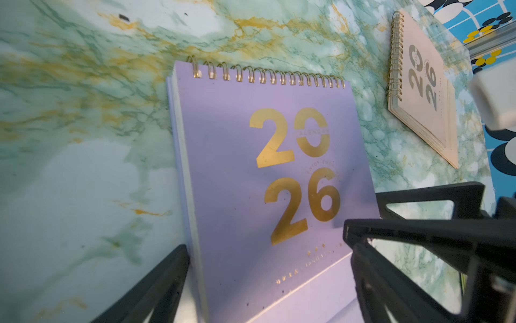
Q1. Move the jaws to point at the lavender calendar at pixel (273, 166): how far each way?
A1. right 0.4 centimetres / up 2.6 centimetres

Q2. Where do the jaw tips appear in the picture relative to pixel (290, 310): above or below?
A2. above

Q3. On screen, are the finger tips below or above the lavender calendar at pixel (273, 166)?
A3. below

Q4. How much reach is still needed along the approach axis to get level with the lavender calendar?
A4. 4.0 centimetres

